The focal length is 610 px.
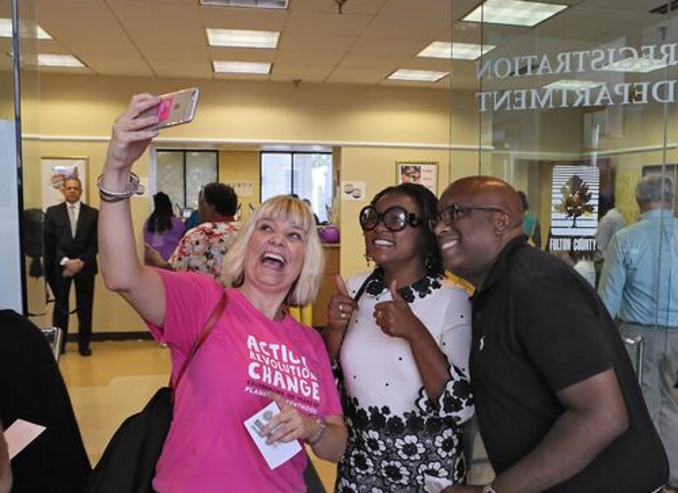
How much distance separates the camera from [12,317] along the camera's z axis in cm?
131

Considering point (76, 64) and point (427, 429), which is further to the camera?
point (76, 64)

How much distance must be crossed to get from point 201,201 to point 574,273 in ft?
8.75

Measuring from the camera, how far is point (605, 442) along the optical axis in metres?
1.16

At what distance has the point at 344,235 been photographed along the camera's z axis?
7.82 m

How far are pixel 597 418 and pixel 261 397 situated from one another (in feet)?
2.17

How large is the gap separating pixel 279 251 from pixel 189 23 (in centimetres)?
435

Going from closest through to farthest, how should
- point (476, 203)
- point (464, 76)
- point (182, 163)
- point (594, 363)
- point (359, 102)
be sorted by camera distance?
1. point (594, 363)
2. point (476, 203)
3. point (464, 76)
4. point (359, 102)
5. point (182, 163)

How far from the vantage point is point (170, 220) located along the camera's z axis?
6210 mm

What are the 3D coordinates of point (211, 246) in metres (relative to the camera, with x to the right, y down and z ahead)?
(-0.68, 0.00, 3.24)

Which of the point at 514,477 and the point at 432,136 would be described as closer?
the point at 514,477

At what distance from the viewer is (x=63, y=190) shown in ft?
21.4

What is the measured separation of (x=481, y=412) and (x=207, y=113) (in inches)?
261

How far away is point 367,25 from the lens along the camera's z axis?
16.9 feet

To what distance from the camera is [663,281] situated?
8.65 feet

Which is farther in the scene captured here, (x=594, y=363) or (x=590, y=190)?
(x=590, y=190)

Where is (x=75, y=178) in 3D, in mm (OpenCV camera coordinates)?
(-2964, -764, 6869)

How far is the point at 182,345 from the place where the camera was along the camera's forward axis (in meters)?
1.27

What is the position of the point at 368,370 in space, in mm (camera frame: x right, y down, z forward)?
(77, 317, 1553)

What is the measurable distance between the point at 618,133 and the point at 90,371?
505 centimetres

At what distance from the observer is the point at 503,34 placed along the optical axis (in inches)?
113

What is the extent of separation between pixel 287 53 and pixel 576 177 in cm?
411

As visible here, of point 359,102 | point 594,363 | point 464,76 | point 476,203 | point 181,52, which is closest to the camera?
point 594,363
